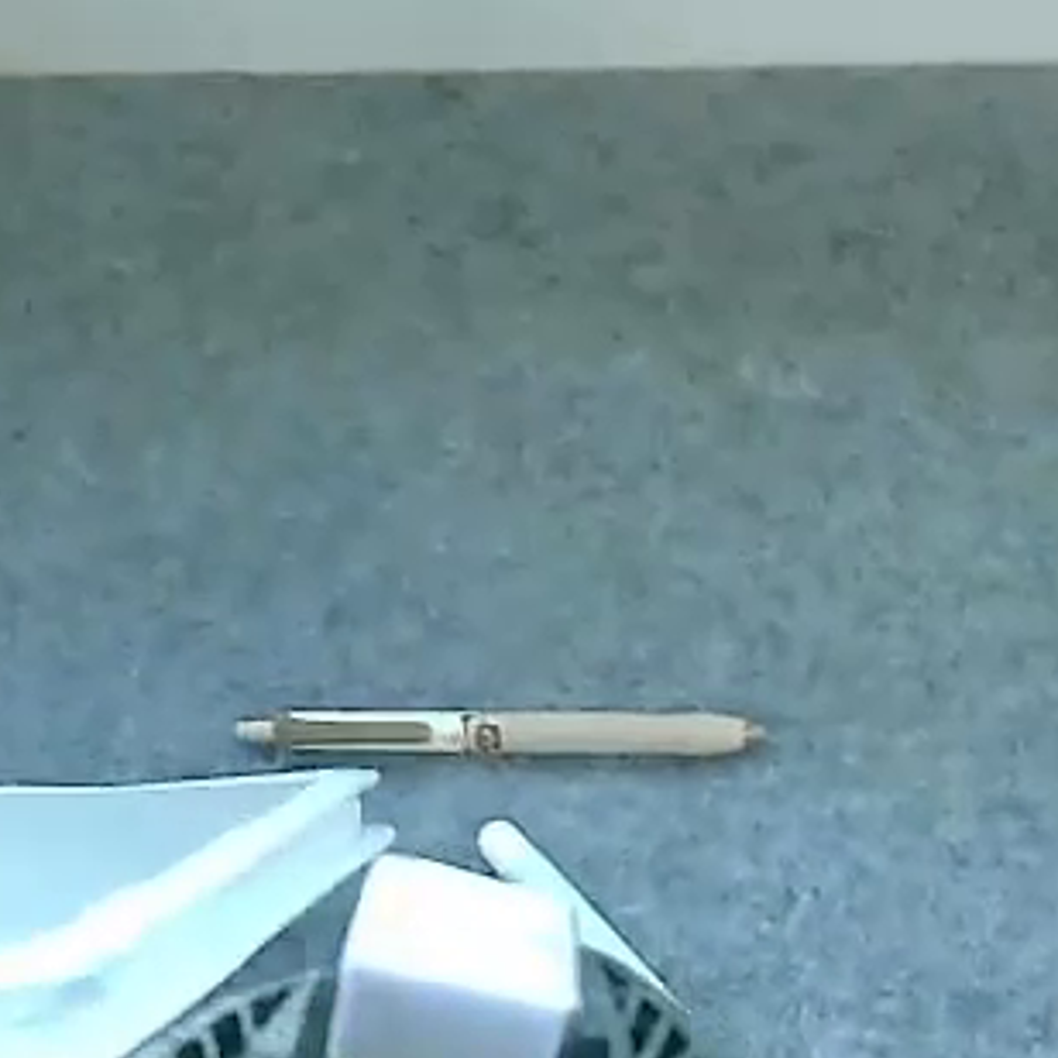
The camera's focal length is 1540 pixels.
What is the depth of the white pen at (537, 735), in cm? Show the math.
Real size ~ 14.4 cm
Edge pixels: (238, 735), (764, 735)
Apparent size = 764 - 238 = 526 px
Depth = focal length * real size / apparent size = 1540 * 14.4 / 526 = 42.2 cm
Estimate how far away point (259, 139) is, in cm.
52.9
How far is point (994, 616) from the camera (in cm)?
39.1
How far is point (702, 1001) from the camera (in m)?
0.37
